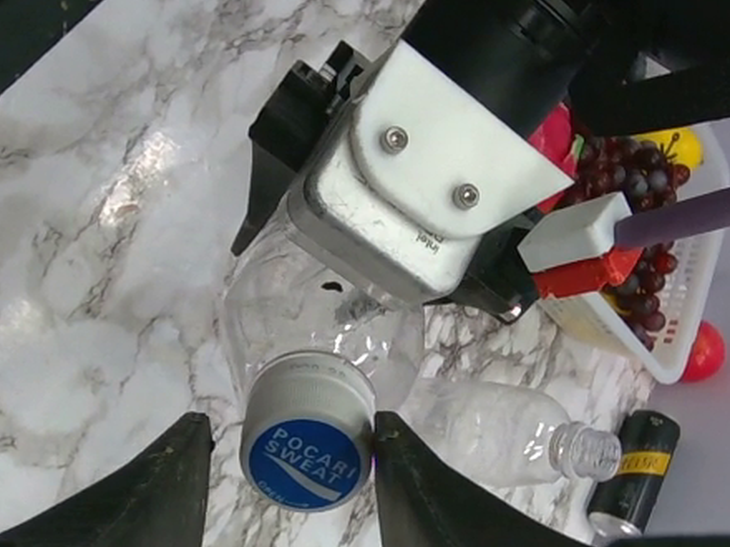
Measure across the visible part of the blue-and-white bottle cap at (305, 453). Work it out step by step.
Actual span: about 3.6 cm
Edge pixels: (302, 511), (312, 352)
Span in pixels = sqrt((312 - 302)^2 + (511 - 352)^2) = 159 px
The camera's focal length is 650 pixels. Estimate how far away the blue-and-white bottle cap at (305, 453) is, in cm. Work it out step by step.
Depth = focal length * actual span / span in pixels = 650 * 3.6 / 159 = 14.7 cm
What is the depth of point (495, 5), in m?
0.192
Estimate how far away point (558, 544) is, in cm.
7.5
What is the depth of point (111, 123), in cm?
39.3
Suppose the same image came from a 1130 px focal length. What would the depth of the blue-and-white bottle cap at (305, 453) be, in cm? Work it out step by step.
Depth = focal length * actual span / span in pixels = 1130 * 3.6 / 159 = 25.6 cm
